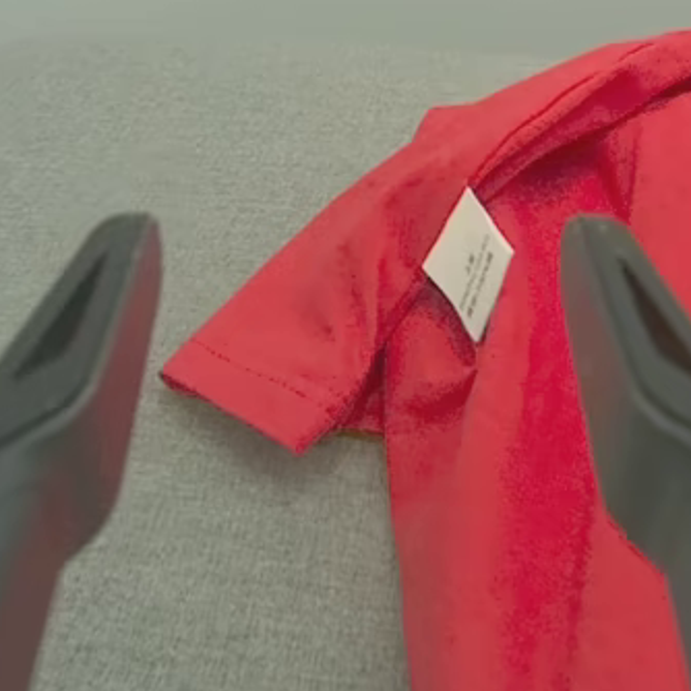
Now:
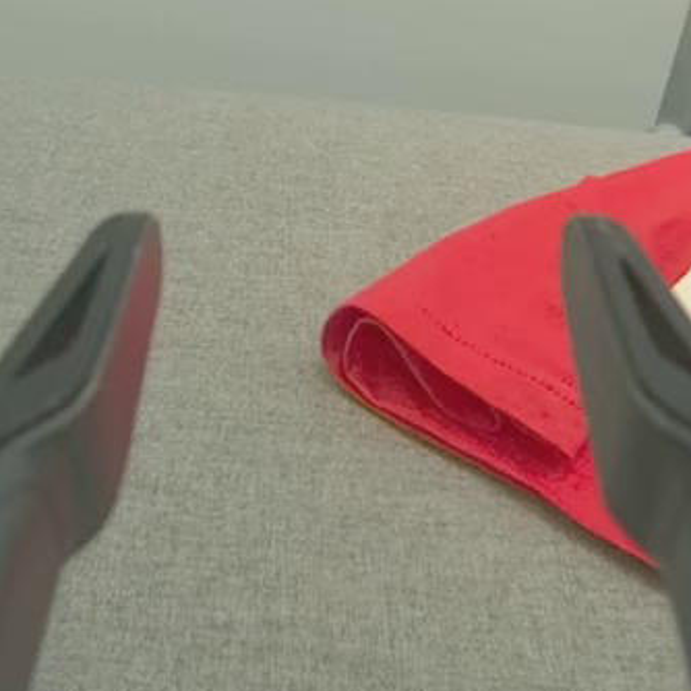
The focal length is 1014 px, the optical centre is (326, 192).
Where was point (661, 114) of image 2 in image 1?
out of view
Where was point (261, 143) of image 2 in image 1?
hidden
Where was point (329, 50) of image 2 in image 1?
[604, 13]
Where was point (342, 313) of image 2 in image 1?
out of view
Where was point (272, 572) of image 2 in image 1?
hidden
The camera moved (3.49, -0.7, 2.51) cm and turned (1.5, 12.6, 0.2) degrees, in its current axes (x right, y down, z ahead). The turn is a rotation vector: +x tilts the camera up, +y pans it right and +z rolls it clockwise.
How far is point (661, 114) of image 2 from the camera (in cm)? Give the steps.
Match in image 1: out of view, so can't triangulate
Estimated depth: about 80.8 cm
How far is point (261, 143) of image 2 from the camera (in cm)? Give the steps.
Match in image 1: hidden, so can't triangulate
Estimated depth: about 42.6 cm
